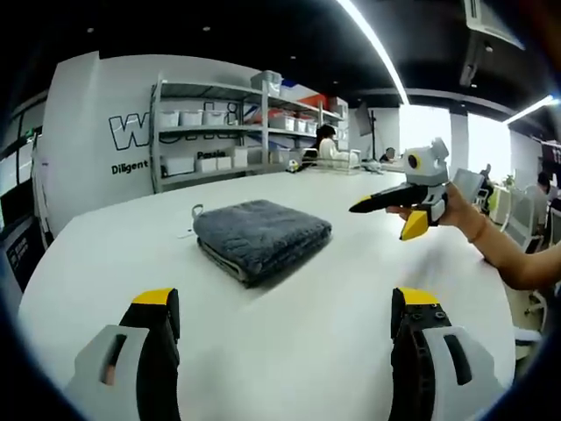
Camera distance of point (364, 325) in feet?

0.5 feet

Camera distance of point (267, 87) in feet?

7.9 feet

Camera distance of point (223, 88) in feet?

6.4 feet

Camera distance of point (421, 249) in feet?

0.9 feet

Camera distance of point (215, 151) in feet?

8.6 feet

